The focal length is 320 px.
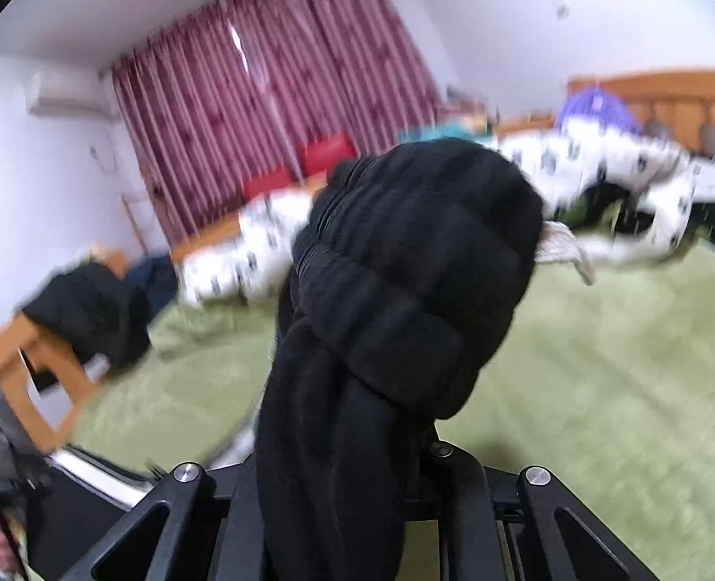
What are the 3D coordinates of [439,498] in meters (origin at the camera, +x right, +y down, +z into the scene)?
(0.020, 0.050, 0.065)

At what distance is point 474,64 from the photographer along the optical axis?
163.9 centimetres

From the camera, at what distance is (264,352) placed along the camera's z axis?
654 millimetres

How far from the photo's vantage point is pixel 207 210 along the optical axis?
226.2 cm

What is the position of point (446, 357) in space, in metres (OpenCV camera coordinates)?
(0.019, 0.014, 0.067)

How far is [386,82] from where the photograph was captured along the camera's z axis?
2.038 metres

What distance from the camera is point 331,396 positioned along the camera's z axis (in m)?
0.069

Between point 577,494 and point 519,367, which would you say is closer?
point 577,494

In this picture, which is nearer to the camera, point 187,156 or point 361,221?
point 361,221

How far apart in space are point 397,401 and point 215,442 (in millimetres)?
487

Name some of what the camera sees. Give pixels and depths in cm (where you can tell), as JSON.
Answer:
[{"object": "bunched black waistband", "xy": [410, 282], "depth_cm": 6.9}, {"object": "wooden headboard", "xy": [682, 104]}]

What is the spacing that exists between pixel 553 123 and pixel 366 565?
4.329 feet

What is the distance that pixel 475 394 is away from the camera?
35.5cm

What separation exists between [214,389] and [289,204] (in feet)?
1.504

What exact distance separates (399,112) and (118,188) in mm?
2257

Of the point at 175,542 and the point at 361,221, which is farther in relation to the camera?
the point at 361,221

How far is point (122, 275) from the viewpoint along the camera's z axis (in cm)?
100.6

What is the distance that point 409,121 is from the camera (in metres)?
2.167
